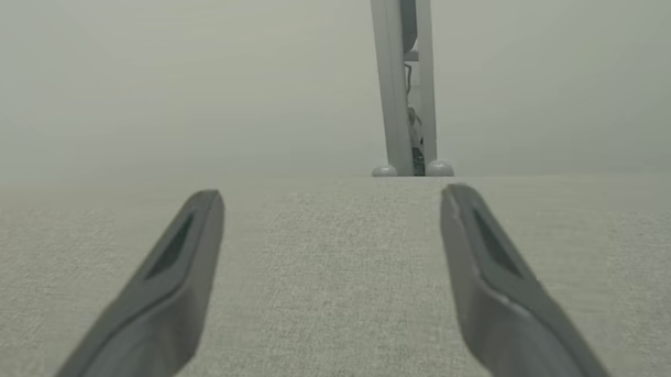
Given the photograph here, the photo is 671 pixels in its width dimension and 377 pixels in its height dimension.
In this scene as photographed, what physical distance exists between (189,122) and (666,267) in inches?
24.95

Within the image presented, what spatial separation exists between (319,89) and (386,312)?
1.530 ft

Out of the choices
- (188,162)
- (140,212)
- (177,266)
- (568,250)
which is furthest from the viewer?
(188,162)

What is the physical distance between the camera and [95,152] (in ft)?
2.762

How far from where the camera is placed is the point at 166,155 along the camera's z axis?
817mm

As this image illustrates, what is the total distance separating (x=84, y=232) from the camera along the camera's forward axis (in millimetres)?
431

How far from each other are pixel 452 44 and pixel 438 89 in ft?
0.199

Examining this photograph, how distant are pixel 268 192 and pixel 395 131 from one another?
31.8 cm

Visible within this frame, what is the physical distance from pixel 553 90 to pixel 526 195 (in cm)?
31.0

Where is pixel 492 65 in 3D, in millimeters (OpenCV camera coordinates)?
(192, -151, 663)

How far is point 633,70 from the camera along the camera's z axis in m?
0.627

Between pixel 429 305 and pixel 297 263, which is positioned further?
pixel 297 263

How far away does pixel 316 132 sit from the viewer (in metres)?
0.750

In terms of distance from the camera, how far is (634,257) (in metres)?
0.322

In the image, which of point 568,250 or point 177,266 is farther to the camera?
point 568,250

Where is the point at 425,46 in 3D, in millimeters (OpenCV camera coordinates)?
(112, -178, 673)

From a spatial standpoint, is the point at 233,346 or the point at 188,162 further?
the point at 188,162

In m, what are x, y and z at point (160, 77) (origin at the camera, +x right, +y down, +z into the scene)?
(-0.249, -0.157, 0.756)

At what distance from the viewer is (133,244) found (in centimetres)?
39.7

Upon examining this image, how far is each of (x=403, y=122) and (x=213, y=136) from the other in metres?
0.275

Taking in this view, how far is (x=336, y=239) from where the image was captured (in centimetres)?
37.3

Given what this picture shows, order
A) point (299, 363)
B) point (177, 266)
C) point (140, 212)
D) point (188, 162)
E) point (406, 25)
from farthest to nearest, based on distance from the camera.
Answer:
1. point (188, 162)
2. point (406, 25)
3. point (140, 212)
4. point (299, 363)
5. point (177, 266)

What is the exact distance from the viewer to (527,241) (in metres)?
0.347
